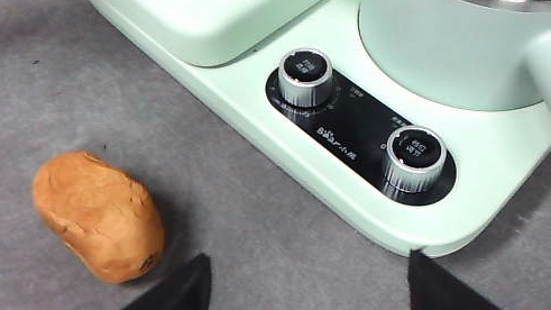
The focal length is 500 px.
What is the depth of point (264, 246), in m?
0.319
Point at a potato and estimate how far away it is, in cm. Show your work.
Position in the image: (101, 211)
Endpoints: (49, 161), (152, 264)
Apparent span = √((152 − 49)² + (264 − 161)²) = 146 px
Physical span ≈ 8.8 cm
Depth = focal length × physical span / apparent span = 500 × 8.8 / 146 = 30.1 cm
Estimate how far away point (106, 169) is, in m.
0.301
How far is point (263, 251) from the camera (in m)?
0.318
